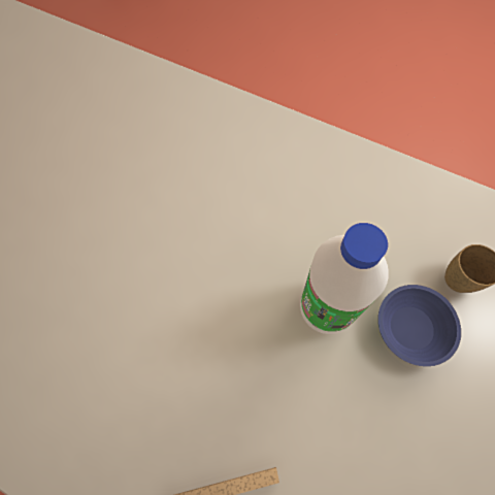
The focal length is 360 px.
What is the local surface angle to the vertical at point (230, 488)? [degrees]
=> 90
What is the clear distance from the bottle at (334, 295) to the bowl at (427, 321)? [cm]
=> 1.9
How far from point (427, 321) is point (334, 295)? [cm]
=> 16.9
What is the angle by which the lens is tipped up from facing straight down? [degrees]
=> 24
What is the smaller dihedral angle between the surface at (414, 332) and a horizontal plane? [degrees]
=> 0
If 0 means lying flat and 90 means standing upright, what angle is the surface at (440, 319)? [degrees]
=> 47
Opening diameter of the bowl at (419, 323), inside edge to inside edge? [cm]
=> 7.5
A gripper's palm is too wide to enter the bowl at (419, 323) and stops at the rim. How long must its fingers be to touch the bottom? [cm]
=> 2.0
